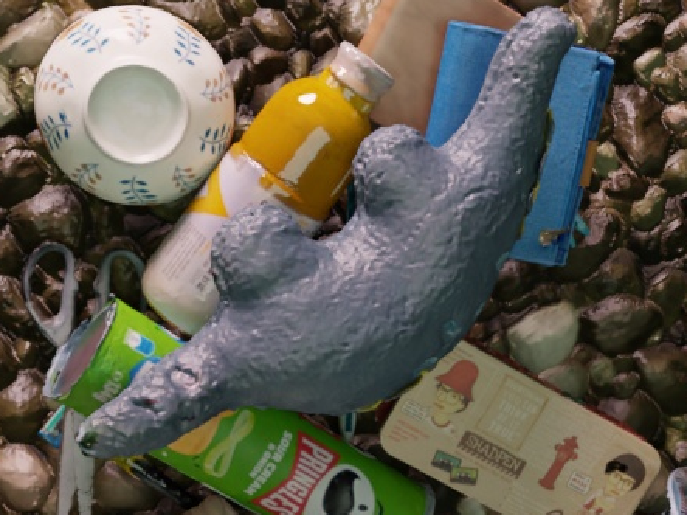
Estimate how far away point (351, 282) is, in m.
0.754
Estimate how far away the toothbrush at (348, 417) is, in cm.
88.8
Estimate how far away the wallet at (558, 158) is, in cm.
86.2
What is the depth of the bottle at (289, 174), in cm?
82.5
